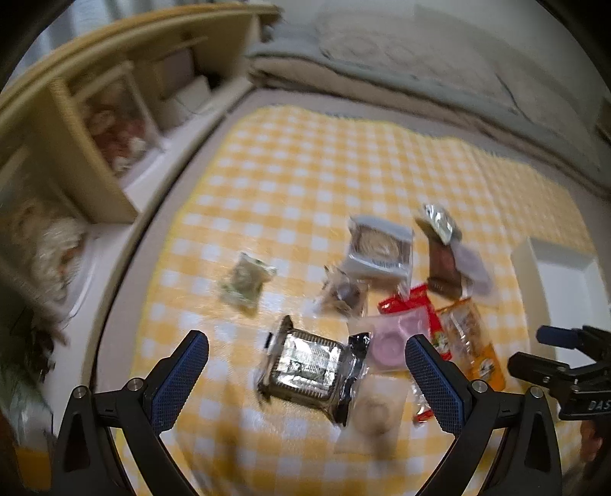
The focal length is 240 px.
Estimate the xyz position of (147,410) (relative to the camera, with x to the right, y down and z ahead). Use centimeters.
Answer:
(-5.3, 5.0, 5.8)

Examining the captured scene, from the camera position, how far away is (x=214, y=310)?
0.26m

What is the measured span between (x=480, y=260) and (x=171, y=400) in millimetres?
427

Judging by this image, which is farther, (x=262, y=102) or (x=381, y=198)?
(x=262, y=102)

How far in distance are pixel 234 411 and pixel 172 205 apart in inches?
12.87

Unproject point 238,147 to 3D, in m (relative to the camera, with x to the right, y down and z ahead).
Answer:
(-0.127, -0.223, 0.419)

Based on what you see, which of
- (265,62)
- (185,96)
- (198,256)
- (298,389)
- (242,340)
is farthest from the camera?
(265,62)

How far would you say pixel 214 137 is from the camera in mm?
489

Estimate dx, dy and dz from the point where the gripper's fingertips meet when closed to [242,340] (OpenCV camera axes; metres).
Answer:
(-0.066, 0.049, 0.117)

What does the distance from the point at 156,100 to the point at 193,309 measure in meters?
0.51

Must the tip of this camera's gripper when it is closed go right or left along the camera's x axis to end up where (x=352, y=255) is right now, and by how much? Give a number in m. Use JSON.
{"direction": "right", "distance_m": 0.056}

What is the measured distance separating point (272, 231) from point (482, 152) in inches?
24.75

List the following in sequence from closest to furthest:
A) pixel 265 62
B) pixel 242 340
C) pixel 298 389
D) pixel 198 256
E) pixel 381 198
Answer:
pixel 298 389, pixel 242 340, pixel 198 256, pixel 381 198, pixel 265 62

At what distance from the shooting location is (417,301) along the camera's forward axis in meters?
0.27

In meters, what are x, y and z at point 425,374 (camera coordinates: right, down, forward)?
(0.053, 0.049, 0.089)

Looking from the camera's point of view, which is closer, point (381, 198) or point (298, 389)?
point (298, 389)

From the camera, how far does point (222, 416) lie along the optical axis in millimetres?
207

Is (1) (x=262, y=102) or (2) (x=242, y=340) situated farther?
(1) (x=262, y=102)

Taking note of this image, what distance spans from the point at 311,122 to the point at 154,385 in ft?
1.88

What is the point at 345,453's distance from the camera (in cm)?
19.0

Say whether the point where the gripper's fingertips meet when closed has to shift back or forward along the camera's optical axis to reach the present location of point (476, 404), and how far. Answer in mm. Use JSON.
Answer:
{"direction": "back", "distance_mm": 75}

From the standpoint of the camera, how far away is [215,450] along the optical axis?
18.5 centimetres

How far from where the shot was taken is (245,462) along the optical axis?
0.18m

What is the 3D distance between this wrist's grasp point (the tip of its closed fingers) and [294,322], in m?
0.14

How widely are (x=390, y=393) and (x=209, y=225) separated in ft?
1.02

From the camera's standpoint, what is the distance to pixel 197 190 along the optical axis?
35.5 cm

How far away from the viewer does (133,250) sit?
0.32 m
